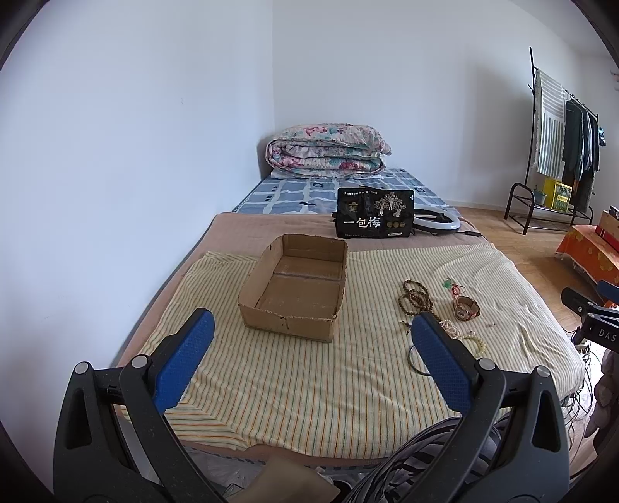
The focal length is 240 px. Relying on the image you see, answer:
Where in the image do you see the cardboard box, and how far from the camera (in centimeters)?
[296, 286], 50.4 centimeters

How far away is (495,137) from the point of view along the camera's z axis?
154.3 centimetres

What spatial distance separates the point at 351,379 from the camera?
0.317m

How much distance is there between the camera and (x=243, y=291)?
409 mm

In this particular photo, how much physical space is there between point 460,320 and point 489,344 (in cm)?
8.7

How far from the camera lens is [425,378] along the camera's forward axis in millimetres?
300

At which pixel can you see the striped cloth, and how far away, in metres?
(310, 387), 0.308 metres

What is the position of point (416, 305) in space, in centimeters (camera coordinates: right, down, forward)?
(21.8, 12.6, 44.8)

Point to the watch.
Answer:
[466, 308]

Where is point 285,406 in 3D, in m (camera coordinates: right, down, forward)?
(-0.035, 0.228, 0.278)

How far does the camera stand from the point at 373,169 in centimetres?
137.6

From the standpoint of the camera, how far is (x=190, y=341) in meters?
0.083

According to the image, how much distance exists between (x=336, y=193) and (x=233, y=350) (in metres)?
0.904

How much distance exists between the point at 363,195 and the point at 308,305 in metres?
0.370

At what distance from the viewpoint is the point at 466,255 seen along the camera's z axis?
0.594 meters

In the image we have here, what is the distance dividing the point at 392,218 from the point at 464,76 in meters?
1.824

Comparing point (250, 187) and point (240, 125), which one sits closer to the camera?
point (240, 125)

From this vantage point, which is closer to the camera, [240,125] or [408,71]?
[240,125]

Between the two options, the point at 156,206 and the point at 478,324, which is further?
the point at 156,206

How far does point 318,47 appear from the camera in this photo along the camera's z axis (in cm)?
135.9

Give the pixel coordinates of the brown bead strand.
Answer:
(416, 296)
